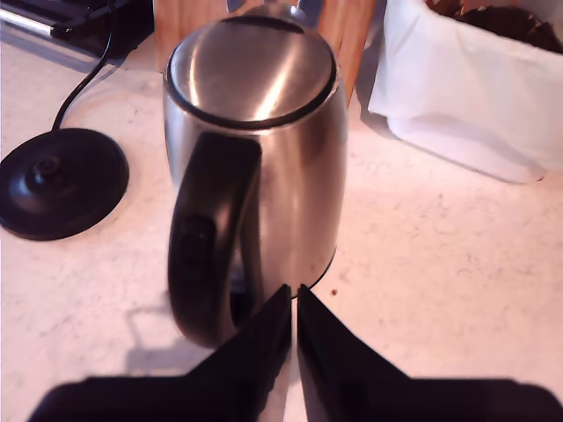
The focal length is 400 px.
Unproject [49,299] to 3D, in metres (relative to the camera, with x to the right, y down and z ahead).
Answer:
(-0.233, 0.087, 0.395)

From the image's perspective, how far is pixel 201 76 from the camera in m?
0.235

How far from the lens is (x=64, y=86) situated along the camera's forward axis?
0.565 meters

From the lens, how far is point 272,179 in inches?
9.53

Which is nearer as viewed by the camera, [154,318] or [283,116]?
[283,116]

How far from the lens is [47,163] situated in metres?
0.444

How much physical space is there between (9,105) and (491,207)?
63.3cm

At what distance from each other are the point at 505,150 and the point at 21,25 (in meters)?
0.587

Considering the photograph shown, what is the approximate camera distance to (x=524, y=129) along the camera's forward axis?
0.400 meters

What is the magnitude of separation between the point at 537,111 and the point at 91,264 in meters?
0.464

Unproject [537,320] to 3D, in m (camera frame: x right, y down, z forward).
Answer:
(0.243, 0.107, 0.391)

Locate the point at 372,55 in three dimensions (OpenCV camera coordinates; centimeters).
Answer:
(13.1, -23.7, 61.3)

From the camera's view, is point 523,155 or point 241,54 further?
point 523,155

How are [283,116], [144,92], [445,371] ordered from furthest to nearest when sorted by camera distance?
[144,92]
[445,371]
[283,116]

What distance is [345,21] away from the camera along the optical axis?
0.448 meters

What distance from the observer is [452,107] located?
16.40 inches

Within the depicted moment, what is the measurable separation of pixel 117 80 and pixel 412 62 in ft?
1.332

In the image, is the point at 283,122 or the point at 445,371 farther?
the point at 445,371

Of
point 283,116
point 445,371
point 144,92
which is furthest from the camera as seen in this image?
point 144,92

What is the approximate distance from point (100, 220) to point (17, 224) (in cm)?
8.1

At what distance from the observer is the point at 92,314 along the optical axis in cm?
38.7

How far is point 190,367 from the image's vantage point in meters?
0.362

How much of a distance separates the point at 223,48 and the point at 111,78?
0.404 meters
